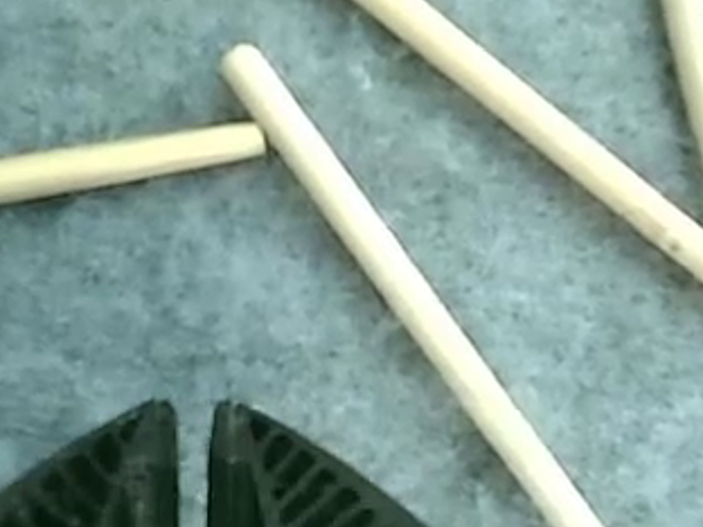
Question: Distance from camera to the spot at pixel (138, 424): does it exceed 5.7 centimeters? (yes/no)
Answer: Yes

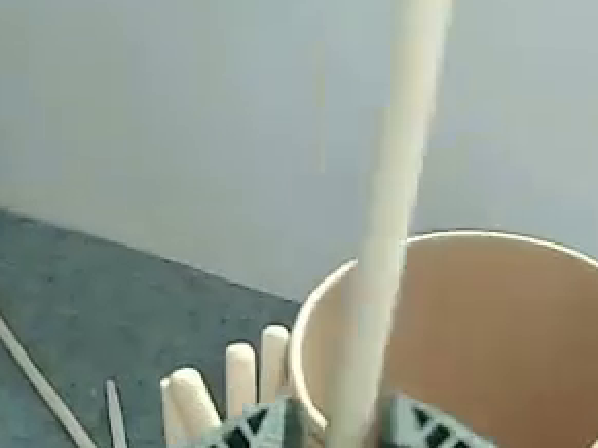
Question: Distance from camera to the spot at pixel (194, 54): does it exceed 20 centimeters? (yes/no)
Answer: Yes

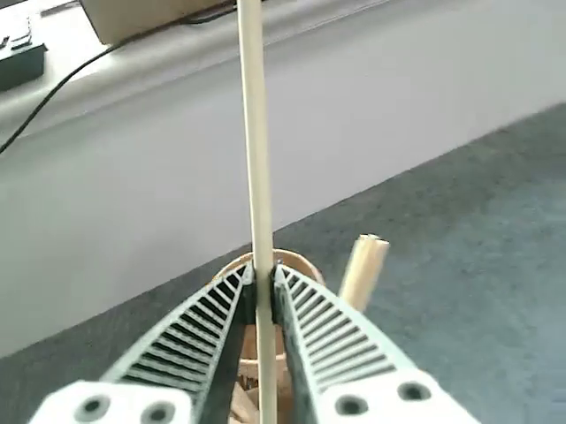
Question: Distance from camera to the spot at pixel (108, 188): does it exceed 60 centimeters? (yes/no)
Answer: No

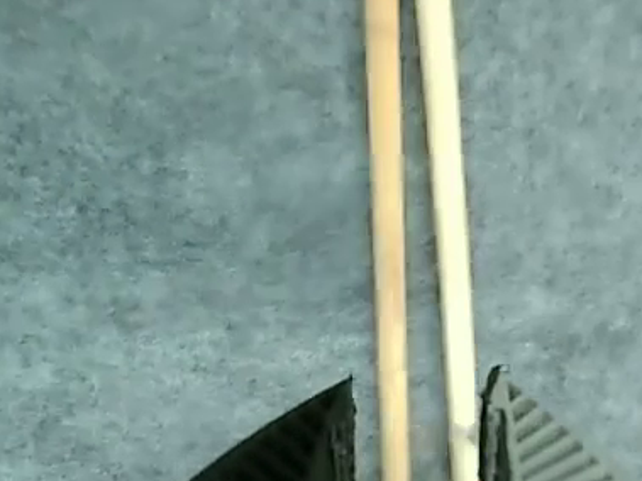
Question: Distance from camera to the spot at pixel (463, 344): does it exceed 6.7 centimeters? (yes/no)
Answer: Yes

